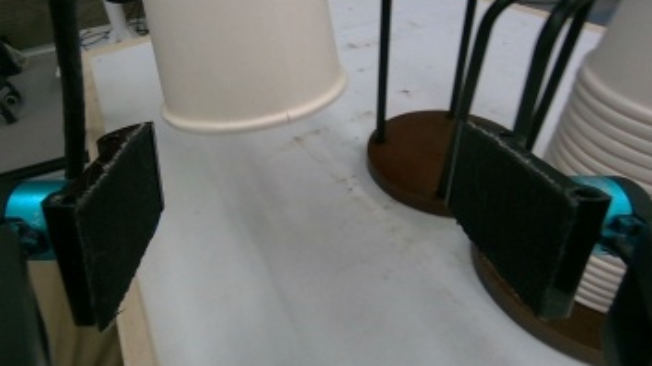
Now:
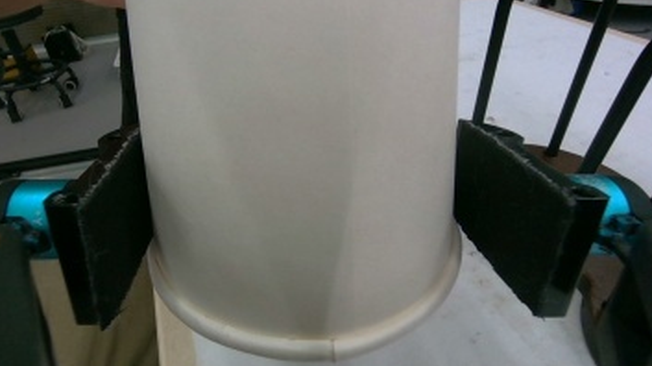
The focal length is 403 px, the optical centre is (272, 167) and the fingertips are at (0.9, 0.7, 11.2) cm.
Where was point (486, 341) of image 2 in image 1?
[396, 276]
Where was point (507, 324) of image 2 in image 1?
[413, 260]
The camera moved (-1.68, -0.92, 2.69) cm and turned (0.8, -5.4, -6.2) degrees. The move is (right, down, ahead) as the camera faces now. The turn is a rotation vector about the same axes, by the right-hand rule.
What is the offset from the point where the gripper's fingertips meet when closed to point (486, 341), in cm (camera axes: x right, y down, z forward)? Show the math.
Same point in image 1: (396, 276)
Lens distortion: small
Corrected for the turn = (396, 276) rotated by (-0.8, 5.4, 6.2) degrees = (426, 301)
Disparity in x = 426 - 486 = -60 px
Pixels from centre = 426 - 272 = 154 px
Depth = (focal length * move right - pixels from centre * move ahead) / disparity = (403 * (-1.68) - 154 * 2.69) / (-60) = (-677.04 - 414.26) / (-60) = -1091.3 / (-60) = 18.2 cm
Right of the camera = (x - centre x) * depth / focal length = (486 - 272) * 18.2 / 403 = 9.7 cm
Down from the camera = (y - centre y) * depth / focal length = (341 - 167) * 18.2 / 403 = 7.9 cm
Offset = (right, down, depth) - fingertips = (9.7, 7.9, 18.2) - (0.9, 0.7, 11.2) = (8.8, 7.2, 7.0) cm
Would closing now pinch that exact spot? no
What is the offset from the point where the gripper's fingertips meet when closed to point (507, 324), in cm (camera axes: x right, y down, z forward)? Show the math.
Same point in image 1: (413, 260)
Lens distortion: small
Corrected for the turn = (413, 260) rotated by (-0.8, 5.4, 6.2) degrees = (446, 287)
Disparity in x = 446 - 507 = -61 px
Pixels from centre = 446 - 272 = 174 px
Depth = (focal length * move right - pixels from centre * move ahead) / disparity = (403 * (-1.68) - 174 * 2.69) / (-61) = (-677.04 - 468.06) / (-61) = -1145.1 / (-61) = 18.8 cm
Right of the camera: about 11.1 cm
Down from the camera: about 7.4 cm
Offset = (right, down, depth) - fingertips = (11.1, 7.4, 18.8) - (0.9, 0.7, 11.2) = (10.2, 6.7, 7.6) cm
Would closing now pinch that exact spot? no
